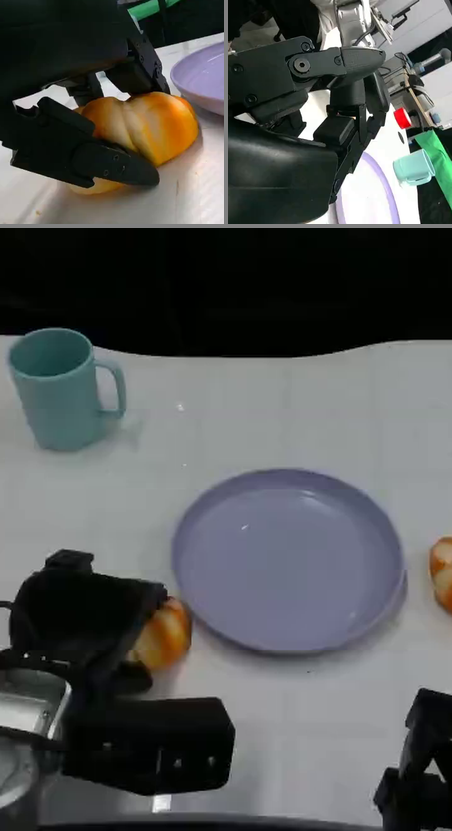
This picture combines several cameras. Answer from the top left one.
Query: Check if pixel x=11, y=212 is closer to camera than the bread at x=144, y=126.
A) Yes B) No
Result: B
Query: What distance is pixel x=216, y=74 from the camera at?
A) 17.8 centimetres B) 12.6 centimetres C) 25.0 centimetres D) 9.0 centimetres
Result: C
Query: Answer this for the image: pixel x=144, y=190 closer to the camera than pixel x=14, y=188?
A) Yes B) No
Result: A
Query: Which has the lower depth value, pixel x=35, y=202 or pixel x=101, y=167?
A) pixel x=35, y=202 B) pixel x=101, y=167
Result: B
